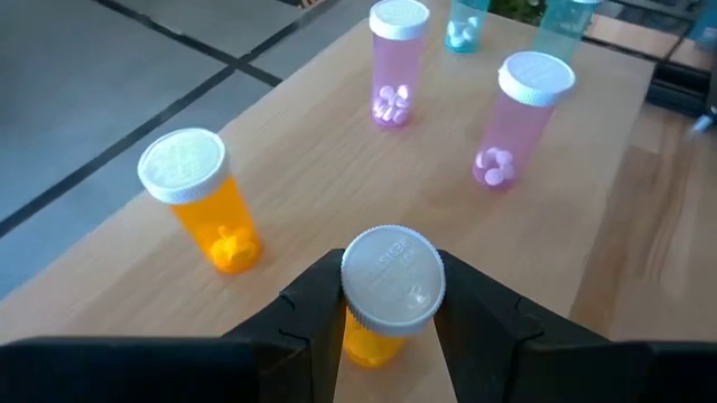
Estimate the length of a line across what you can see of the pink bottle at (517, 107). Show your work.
Actual size ~ 6.4 cm
Edge pixels: (476, 178), (549, 55)
Size in pixels = sqrt((549 - 476)**2 + (178 - 55)**2) = 143 px
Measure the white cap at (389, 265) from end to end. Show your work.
Actual size ~ 2.8 cm
Edge pixels: (378, 226), (409, 334)
Size in pixels = sqrt((409 - 378)**2 + (334 - 226)**2) = 112 px
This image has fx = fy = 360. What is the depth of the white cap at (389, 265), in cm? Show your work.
Depth = focal length * actual size / size in pixels = 360 * 2.8 / 112 = 9.0 cm
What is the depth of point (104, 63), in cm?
189.4
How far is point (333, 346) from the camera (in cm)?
8.0
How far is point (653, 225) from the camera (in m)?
0.34
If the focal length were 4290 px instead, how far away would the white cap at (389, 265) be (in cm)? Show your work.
Depth = focal length * actual size / size in pixels = 4290 * 2.8 / 112 = 107.2 cm
